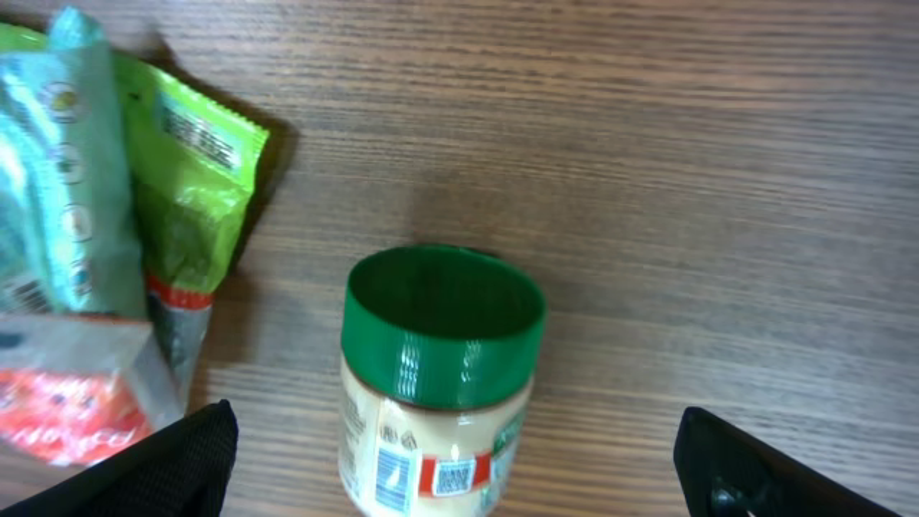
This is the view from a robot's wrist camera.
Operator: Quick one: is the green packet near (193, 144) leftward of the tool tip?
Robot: yep
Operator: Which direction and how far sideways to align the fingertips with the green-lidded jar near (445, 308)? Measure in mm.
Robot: 3 to the left
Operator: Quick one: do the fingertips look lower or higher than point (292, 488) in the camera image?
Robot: higher
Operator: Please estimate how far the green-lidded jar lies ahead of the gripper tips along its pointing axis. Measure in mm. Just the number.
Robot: 49
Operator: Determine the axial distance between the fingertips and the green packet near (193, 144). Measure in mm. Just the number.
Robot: 101
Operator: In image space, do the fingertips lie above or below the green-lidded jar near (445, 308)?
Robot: below
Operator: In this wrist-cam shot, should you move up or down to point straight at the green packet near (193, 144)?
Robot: up
